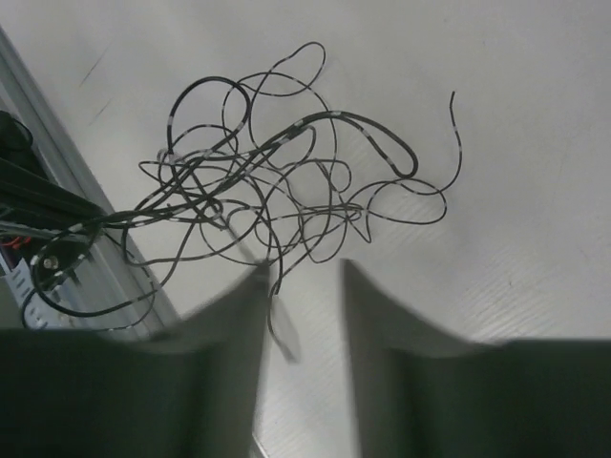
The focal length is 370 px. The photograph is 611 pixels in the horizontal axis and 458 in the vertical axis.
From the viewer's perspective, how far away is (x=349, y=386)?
0.27 meters

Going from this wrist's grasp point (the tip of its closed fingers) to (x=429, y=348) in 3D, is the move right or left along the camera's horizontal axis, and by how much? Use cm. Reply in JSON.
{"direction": "right", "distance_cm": 2.4}

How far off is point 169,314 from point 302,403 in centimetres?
13.9

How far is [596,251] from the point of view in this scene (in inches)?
8.70

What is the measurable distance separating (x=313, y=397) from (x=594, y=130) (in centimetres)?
25.8

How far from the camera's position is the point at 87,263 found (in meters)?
0.36

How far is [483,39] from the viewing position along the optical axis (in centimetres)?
24.4

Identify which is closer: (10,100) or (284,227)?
(284,227)

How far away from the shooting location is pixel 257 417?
0.972 feet

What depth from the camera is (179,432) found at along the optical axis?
2.42 inches

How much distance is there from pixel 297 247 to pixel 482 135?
0.15 meters

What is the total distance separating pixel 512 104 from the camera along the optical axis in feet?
0.78

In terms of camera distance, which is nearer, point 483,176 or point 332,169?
point 483,176

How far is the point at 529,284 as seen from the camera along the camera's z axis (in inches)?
9.16

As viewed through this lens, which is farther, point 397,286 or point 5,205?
point 397,286

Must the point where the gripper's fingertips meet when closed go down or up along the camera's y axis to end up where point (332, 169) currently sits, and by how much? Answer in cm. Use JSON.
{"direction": "up", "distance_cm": 6.4}

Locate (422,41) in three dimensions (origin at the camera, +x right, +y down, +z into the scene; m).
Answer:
(0.080, -0.132, 0.257)

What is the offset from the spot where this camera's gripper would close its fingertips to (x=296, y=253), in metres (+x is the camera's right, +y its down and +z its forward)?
(-0.007, -0.001, 0.137)

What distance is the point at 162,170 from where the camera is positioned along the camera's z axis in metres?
0.33

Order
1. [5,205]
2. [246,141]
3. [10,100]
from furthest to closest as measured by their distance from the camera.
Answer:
1. [10,100]
2. [246,141]
3. [5,205]

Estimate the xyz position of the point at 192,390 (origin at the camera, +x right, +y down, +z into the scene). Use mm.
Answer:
(-20, 28, 64)

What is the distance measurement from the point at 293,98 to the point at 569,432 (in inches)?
11.27

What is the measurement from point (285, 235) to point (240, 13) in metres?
0.19

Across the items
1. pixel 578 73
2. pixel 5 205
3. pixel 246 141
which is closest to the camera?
pixel 5 205

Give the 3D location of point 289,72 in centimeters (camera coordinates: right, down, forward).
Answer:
(-1.4, -12.4, 29.0)

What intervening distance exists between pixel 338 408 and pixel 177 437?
0.24 meters

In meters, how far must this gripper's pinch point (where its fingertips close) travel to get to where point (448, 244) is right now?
0.14
